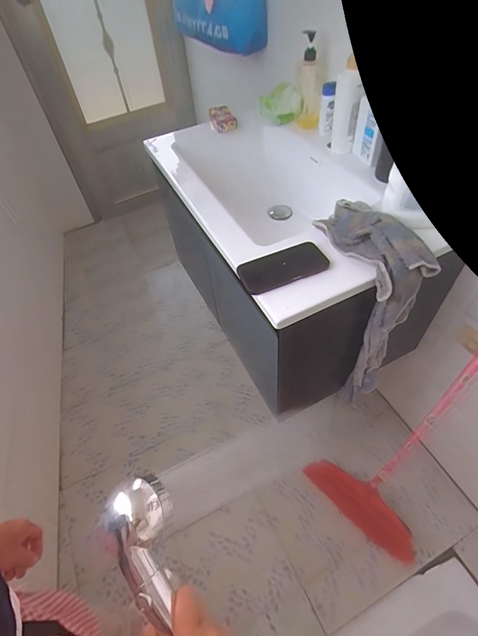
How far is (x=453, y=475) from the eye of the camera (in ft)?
3.49

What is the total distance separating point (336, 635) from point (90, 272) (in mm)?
1811

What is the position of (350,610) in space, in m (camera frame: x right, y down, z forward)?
(0.323, 0.844, 1.004)

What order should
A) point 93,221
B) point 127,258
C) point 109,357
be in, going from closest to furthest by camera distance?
point 109,357 → point 127,258 → point 93,221

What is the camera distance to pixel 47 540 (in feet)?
3.72

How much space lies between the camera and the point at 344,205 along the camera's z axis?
0.72m

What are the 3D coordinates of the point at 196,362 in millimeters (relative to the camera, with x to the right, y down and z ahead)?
(-187, 194, 1513)

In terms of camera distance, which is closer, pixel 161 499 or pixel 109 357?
pixel 161 499

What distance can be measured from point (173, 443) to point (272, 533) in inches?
18.26

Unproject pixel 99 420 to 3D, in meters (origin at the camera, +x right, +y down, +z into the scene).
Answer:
(-0.555, 0.411, 1.385)

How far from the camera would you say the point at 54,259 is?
1.91 m

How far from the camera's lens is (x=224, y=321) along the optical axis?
125.5cm

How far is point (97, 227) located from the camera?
85.20 inches

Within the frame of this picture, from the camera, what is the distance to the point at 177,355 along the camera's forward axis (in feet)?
5.07

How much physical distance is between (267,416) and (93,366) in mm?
801

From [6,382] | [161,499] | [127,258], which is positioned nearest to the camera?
[161,499]

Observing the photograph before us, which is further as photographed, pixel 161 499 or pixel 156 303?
pixel 156 303

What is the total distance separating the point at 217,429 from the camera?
1.34m

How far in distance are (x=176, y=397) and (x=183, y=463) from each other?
26.4 cm

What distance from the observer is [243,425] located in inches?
52.75

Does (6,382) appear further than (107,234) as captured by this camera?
No

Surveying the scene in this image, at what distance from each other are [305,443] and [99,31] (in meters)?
2.17

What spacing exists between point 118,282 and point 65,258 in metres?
0.35
